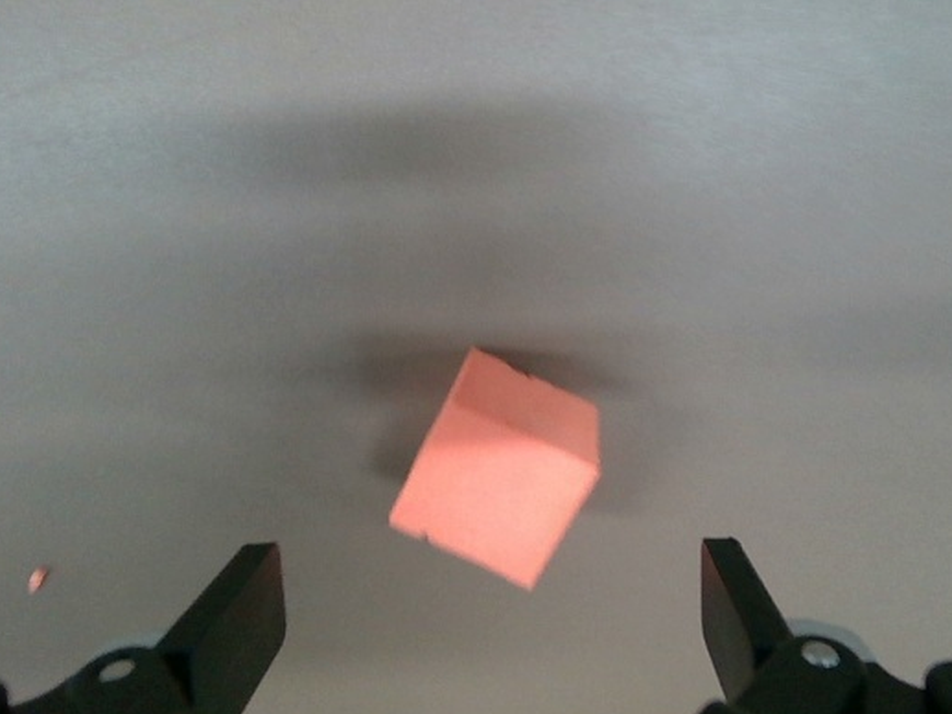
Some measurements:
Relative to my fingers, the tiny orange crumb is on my left.
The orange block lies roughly 10.9 centimeters from the fingertips.
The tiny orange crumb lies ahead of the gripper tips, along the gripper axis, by 20.1 centimeters.
